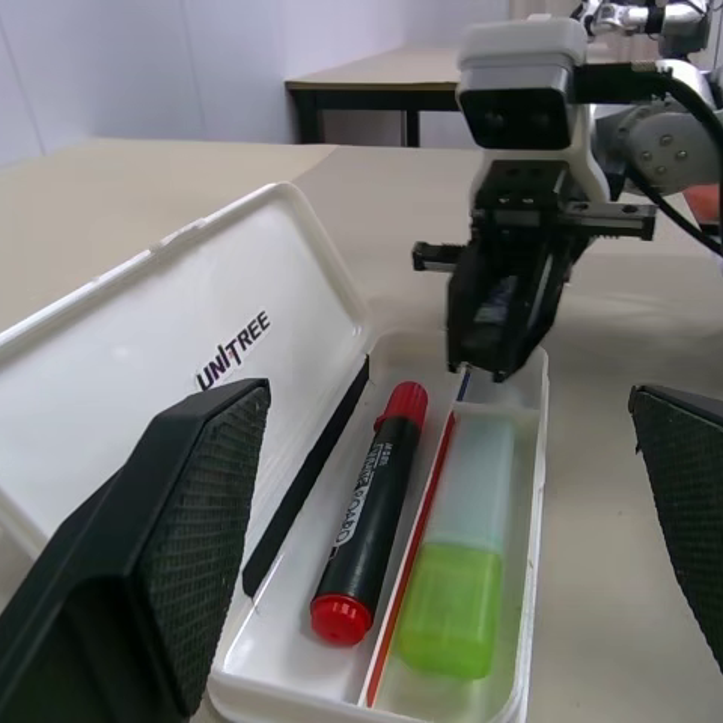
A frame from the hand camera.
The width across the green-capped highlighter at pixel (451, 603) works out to 2.7 centimetres.
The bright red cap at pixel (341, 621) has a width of 1.8 centimetres.
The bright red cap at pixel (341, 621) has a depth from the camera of 17.6 centimetres.
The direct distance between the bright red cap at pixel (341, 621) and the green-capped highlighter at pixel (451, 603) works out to 3.3 centimetres.
